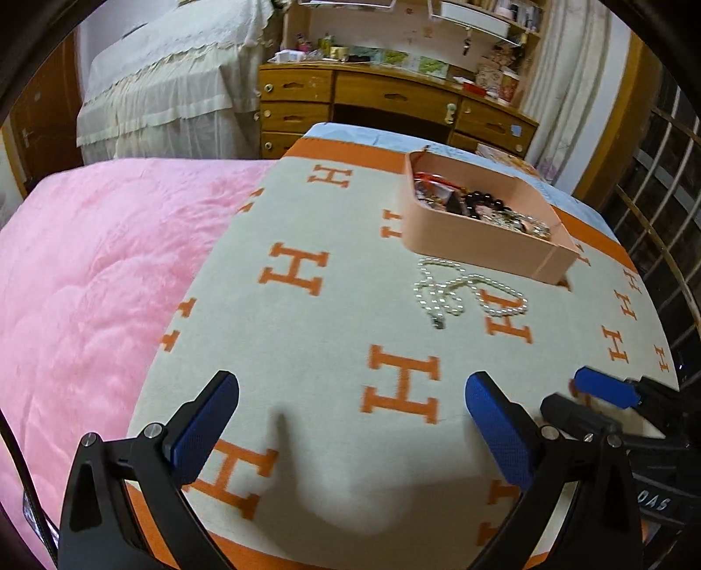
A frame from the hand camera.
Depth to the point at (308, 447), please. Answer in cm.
12.8 centimeters.

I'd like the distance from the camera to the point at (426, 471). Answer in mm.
123 millimeters.

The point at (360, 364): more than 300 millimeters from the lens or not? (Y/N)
N.

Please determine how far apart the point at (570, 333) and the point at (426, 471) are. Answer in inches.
7.4 inches.

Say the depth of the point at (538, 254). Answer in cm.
19.9 centimeters.

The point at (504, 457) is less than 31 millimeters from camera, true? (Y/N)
N.

